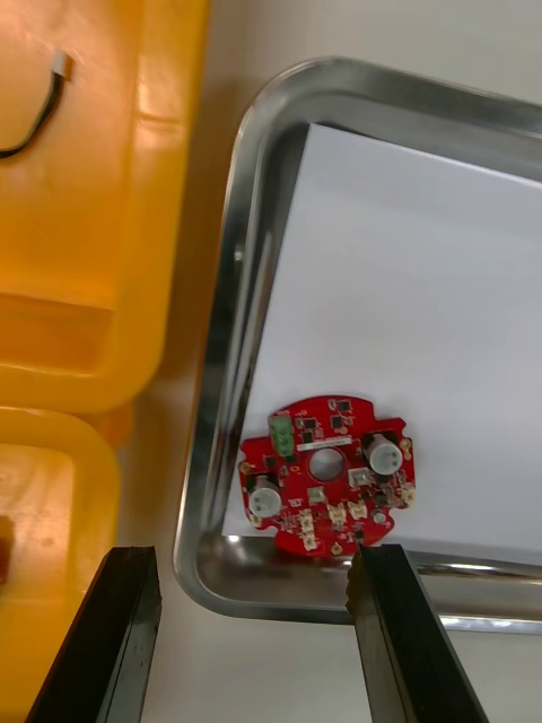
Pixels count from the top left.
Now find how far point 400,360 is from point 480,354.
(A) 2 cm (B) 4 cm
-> B
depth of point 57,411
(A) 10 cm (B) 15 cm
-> B
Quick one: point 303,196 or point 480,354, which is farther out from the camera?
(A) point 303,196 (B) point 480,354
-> B
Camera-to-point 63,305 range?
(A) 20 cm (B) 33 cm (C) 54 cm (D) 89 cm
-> A
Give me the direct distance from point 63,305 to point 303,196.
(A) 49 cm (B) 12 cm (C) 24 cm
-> B
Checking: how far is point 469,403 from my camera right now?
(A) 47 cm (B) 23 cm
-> B
